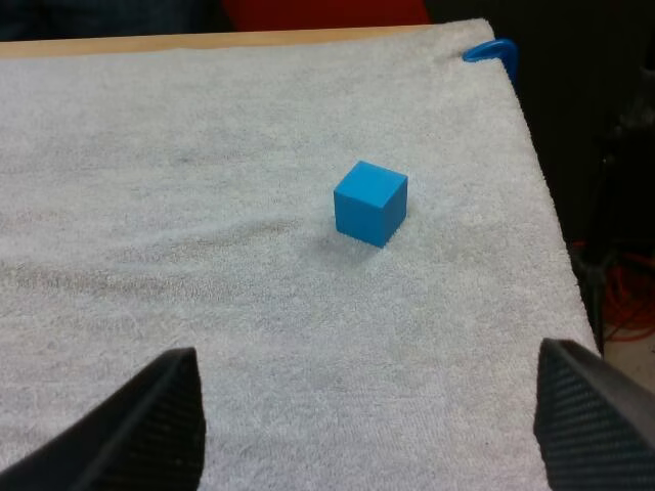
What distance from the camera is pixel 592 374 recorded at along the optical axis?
0.096 meters

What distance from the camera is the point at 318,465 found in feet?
1.076

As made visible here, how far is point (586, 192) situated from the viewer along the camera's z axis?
1145 millimetres

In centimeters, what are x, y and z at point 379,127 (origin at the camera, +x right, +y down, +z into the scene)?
(3.8, -11.1, 54.1)

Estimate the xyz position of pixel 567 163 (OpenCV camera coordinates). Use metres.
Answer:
(0.407, -0.161, 1.099)

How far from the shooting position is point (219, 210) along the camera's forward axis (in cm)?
47.5

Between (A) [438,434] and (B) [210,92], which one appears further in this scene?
(B) [210,92]

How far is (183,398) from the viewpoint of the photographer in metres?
0.104

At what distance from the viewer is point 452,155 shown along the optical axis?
509 millimetres

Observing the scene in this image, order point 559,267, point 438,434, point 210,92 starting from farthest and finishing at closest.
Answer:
point 210,92 > point 559,267 > point 438,434

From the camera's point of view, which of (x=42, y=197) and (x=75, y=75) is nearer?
(x=42, y=197)

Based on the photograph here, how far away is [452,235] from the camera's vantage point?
44.5 cm

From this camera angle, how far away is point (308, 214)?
46.8 cm

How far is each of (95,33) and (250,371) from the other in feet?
1.821

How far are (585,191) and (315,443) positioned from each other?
95.8 cm

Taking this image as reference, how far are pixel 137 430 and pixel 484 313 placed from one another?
33.1cm

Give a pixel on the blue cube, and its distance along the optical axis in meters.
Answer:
(370, 203), 0.419 meters

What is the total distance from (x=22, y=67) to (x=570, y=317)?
582mm
